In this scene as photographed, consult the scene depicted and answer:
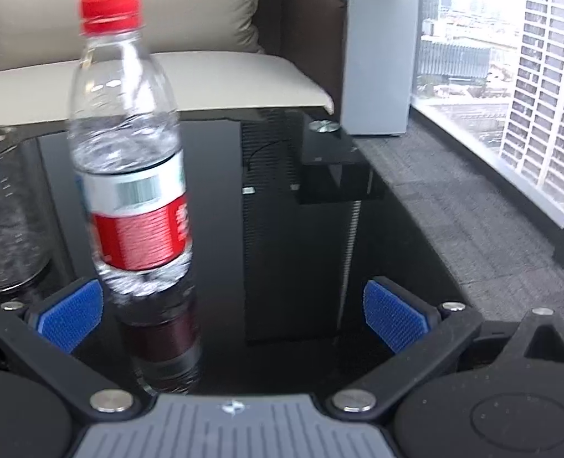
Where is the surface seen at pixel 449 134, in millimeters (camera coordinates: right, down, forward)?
(805, -427, 1805)

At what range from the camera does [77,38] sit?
1.173 m

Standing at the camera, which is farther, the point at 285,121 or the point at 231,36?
the point at 231,36

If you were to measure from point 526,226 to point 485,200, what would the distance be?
0.658 feet

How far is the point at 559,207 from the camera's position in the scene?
45.14 inches

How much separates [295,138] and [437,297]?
12.36 inches

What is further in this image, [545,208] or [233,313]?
[545,208]

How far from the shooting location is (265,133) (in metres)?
0.553

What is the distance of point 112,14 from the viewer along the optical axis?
19.1cm

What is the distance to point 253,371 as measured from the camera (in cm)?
24.0

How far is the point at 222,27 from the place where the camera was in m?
1.274

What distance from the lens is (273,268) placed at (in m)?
0.325

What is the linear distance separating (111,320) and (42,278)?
87 mm

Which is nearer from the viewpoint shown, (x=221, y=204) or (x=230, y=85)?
(x=221, y=204)

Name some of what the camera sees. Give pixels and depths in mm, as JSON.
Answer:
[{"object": "bottle", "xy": [132, 167], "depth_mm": 224}]

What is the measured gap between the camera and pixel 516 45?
46.04 inches

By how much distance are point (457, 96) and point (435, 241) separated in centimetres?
80.8

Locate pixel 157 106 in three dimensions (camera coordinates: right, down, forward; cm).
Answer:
(-7.2, -7.1, 22.4)
